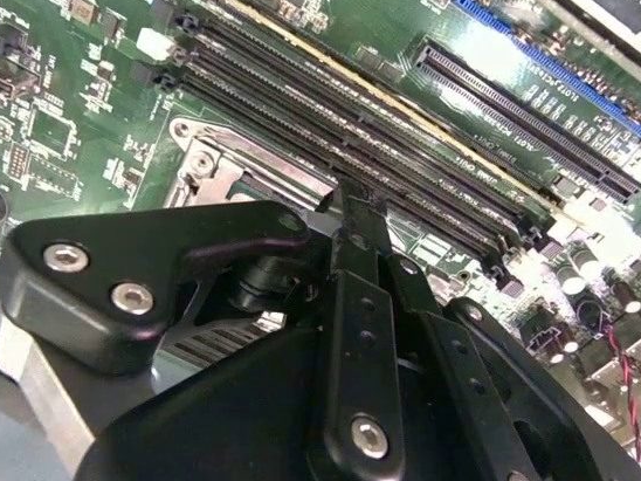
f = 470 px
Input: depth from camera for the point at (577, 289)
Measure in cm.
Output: About 18.1 centimeters.
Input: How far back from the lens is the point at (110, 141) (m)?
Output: About 0.178 meters.
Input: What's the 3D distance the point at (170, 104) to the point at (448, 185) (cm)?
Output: About 10.6 centimeters.
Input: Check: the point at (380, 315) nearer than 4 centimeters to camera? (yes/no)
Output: No.
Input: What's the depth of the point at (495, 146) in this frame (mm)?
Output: About 163 millimeters.
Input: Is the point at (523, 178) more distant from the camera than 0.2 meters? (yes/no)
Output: No.
